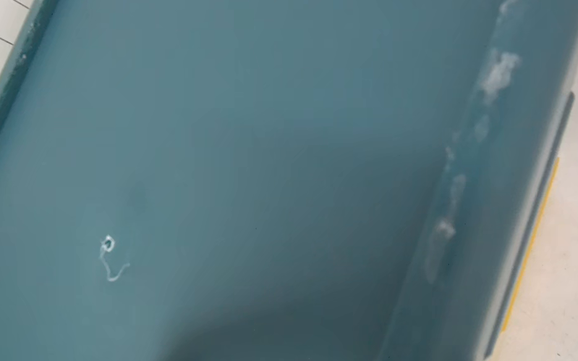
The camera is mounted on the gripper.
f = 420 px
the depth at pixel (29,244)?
14.5 cm.
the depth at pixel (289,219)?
9.6 cm.
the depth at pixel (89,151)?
14.0 cm.
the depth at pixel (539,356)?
24.4 cm.
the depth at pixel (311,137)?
9.7 cm.
